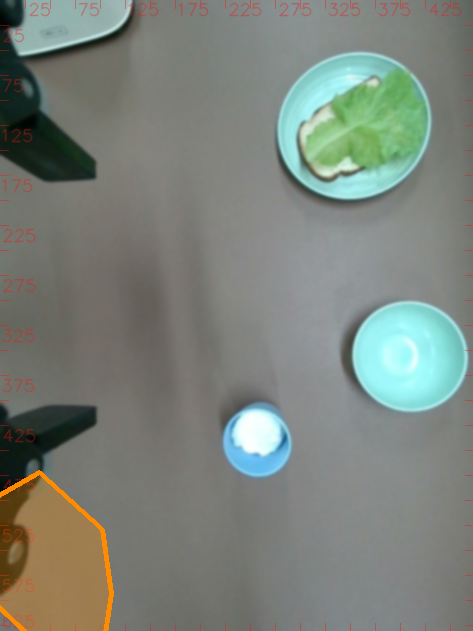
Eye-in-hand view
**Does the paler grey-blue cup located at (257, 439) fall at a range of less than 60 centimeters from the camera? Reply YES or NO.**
YES.

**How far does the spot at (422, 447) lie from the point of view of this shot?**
50.9 centimeters.

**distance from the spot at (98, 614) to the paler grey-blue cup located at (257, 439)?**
37.7 centimeters.

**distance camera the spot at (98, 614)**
56.9 centimeters.

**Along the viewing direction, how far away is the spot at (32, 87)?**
10.3 centimeters.

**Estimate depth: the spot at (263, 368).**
54.3 centimeters.

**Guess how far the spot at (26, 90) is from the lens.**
10.2 centimeters.

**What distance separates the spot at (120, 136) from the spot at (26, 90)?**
54.3 centimeters.

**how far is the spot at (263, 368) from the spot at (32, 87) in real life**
47.0 centimeters.

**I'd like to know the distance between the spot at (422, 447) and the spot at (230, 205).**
42.7 centimeters.

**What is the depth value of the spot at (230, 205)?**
55.6 centimeters.

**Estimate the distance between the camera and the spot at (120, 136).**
58.4 centimeters.

